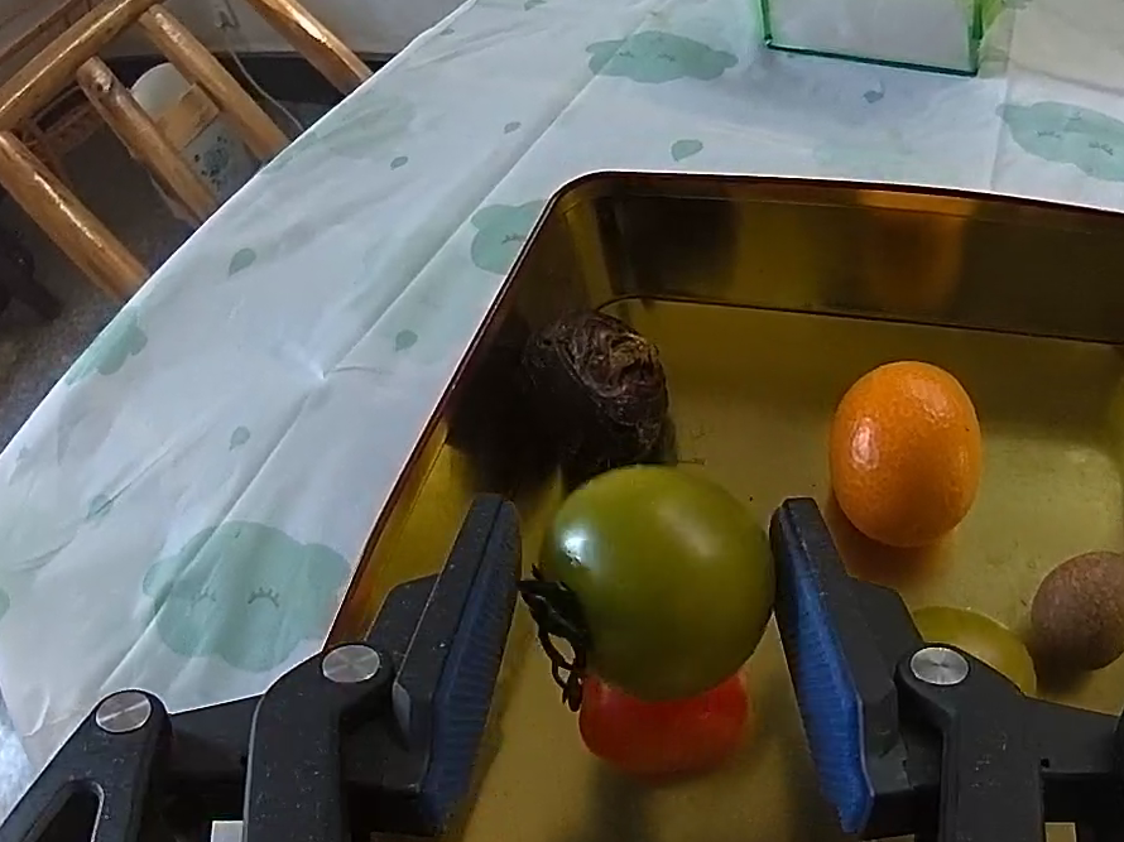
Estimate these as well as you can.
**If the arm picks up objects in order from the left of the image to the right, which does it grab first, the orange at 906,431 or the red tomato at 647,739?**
the red tomato

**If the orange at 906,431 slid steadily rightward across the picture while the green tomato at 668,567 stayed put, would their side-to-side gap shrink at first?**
no

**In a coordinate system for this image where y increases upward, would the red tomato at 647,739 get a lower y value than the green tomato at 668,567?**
yes

